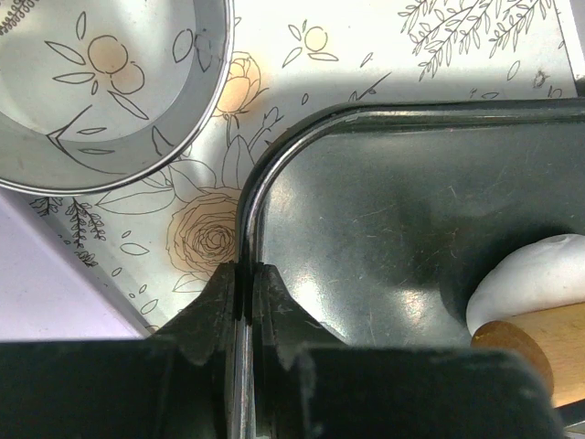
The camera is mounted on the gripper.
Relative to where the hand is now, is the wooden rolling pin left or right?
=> right
